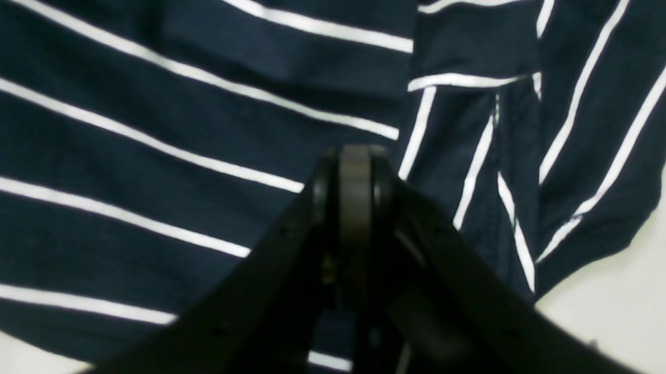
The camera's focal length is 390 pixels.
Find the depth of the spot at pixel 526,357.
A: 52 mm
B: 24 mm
A

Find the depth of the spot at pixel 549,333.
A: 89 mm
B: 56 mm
B

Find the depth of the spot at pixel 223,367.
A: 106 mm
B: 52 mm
B

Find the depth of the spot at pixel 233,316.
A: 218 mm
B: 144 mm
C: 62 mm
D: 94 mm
C

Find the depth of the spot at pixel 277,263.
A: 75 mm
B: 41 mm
A

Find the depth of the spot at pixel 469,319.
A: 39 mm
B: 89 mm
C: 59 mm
C

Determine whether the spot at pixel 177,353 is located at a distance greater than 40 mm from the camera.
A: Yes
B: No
A

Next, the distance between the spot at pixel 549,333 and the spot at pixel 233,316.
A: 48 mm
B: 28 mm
A

